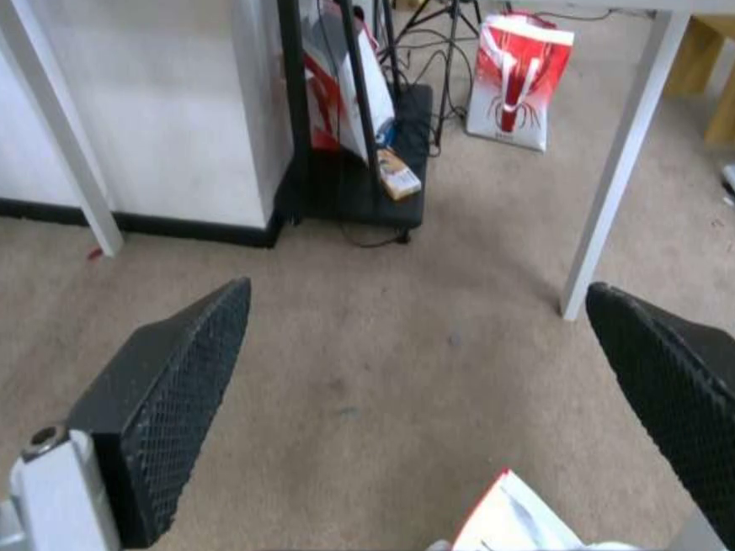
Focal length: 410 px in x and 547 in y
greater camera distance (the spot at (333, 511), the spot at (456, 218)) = The spot at (456, 218)
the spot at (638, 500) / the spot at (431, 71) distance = 146 centimetres
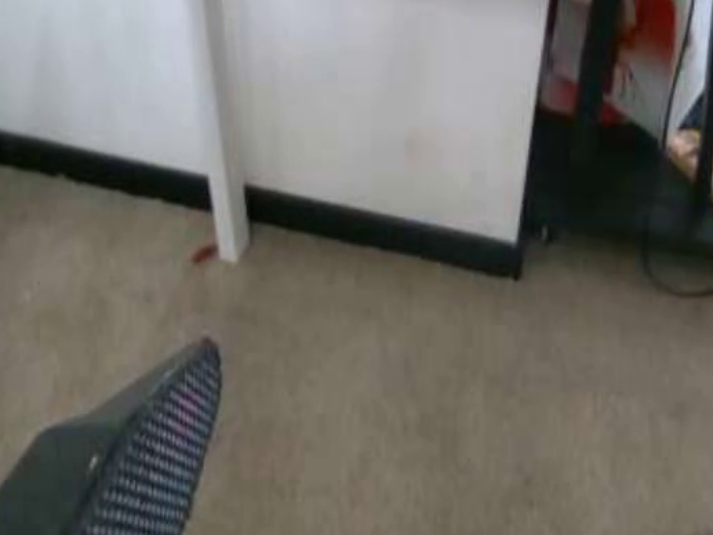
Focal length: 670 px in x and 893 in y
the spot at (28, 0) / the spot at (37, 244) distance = 27 centimetres
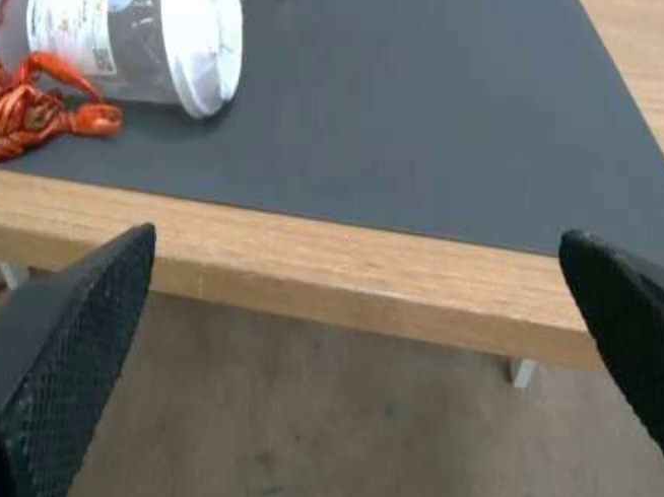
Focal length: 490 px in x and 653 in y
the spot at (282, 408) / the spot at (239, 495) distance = 16 centimetres
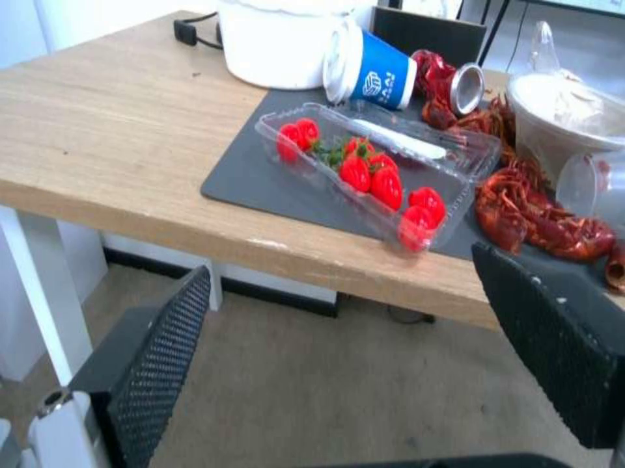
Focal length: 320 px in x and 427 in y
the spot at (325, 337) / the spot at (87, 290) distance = 85 centimetres
